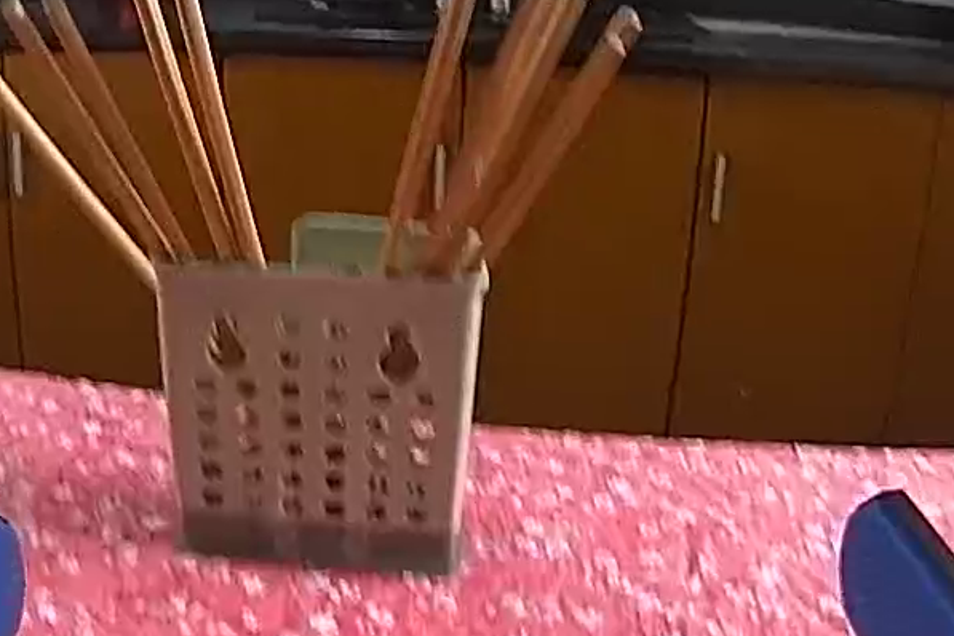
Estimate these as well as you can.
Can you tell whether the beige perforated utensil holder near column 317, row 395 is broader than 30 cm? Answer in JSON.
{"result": false}
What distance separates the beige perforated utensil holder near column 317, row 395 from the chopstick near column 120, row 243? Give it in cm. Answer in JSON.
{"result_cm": 10}
